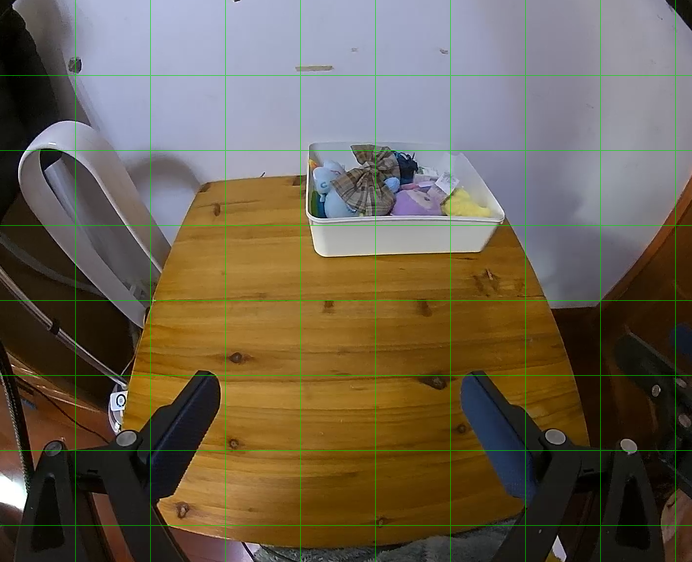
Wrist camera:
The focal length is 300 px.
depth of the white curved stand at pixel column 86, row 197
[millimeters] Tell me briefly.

I'd say 577 millimeters.

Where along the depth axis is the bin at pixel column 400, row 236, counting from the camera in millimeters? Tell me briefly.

436 millimeters or so.

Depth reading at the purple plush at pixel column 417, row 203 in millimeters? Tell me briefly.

It's 460 millimeters away.

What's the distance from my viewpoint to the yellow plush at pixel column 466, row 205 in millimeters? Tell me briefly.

About 455 millimeters.

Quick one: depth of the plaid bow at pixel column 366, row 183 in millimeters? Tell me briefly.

Somewhere near 444 millimeters.

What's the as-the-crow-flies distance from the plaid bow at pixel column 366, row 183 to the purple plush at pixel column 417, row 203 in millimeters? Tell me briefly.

Estimated: 87 millimeters.

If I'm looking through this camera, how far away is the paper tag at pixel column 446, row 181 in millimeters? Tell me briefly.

I'd say 454 millimeters.

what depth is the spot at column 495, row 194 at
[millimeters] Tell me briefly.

652 millimeters or so.

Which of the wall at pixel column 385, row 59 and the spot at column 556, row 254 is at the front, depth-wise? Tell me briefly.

Looks like the wall at pixel column 385, row 59.

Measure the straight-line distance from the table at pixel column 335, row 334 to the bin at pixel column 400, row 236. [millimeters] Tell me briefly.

About 170 millimeters, straight-line.

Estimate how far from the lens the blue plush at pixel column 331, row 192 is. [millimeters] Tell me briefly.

465 millimeters from the camera.

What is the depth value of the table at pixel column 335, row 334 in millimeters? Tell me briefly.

The depth is 388 millimeters.

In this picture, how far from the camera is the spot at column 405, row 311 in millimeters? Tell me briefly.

It's about 412 millimeters away.

